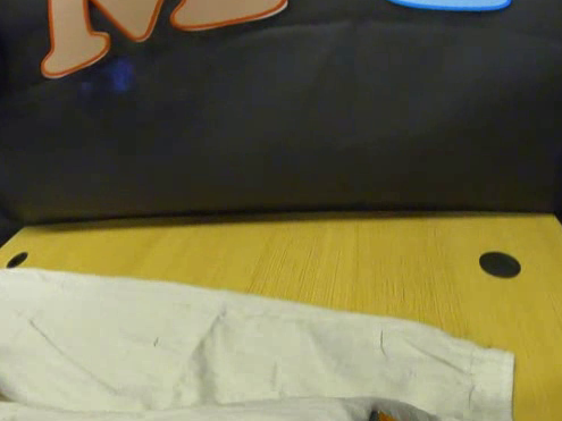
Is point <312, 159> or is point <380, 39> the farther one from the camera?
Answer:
point <312, 159>
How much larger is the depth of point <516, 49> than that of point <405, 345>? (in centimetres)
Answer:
6.0
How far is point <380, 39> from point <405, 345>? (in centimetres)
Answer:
39.8
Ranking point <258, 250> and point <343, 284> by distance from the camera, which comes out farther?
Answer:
point <258, 250>
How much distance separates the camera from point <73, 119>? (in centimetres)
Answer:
49.5
